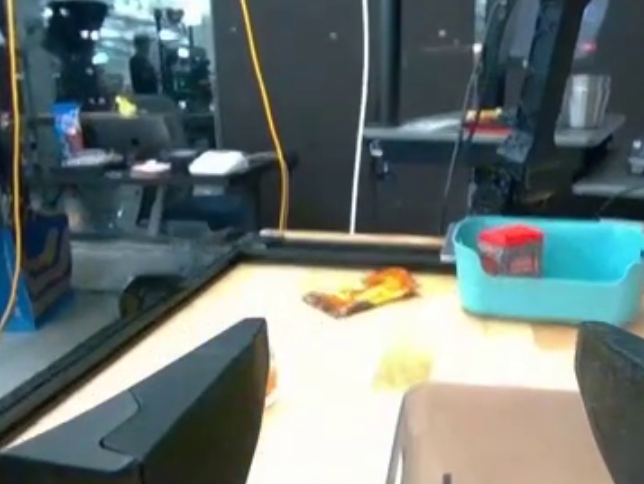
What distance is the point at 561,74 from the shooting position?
65.1 centimetres

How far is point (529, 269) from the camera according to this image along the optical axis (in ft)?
2.08

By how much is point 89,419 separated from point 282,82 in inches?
110.24

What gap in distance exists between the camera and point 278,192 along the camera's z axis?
9.431 ft

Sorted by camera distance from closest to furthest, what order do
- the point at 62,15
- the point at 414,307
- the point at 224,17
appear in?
the point at 414,307 < the point at 224,17 < the point at 62,15

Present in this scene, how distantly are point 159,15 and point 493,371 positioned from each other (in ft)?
11.72

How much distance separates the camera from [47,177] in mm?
2605

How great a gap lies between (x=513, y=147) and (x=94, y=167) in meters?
2.18

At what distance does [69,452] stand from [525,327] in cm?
59.2

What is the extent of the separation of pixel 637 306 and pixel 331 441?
360 mm

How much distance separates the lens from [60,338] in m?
2.76

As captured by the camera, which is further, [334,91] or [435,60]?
[334,91]

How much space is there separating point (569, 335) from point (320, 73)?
2.27 meters

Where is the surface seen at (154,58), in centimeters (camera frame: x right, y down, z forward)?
(-100.7, -110.6, 359.7)

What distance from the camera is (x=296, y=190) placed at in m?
2.85

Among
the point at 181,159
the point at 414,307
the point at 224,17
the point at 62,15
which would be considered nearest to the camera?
the point at 414,307

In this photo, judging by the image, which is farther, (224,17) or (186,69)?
(186,69)

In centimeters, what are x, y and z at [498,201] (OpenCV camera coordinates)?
(22.0, -5.0, 71.5)

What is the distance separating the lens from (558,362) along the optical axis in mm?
523

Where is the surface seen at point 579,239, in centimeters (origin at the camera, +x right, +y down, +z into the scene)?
(31.1, -0.3, 68.5)

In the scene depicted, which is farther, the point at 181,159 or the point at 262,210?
the point at 262,210

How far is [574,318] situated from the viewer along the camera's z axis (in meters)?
0.59

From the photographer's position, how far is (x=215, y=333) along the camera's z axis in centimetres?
61.5
